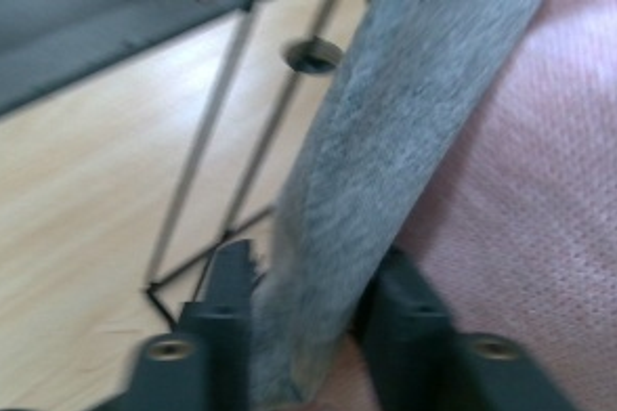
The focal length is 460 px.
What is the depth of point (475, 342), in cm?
7.4
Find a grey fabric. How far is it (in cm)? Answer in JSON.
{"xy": [429, 51], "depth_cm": 8.1}
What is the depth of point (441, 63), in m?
0.081
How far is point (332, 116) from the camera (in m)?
0.088
